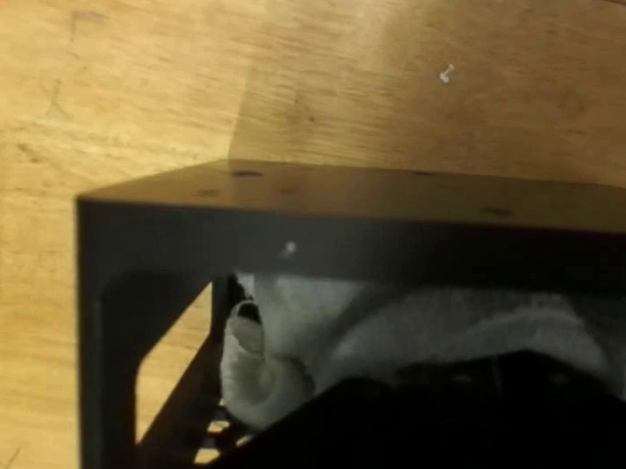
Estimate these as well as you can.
estimated depth of the spot at (503, 133) (metres): 0.224
the spot at (482, 145) depth value (metres): 0.225
the spot at (23, 211) observed depth (metres): 0.240
3D dist the spot at (503, 133) to the spot at (428, 171) (metres): 0.029
the spot at (140, 29) depth value (metres): 0.228
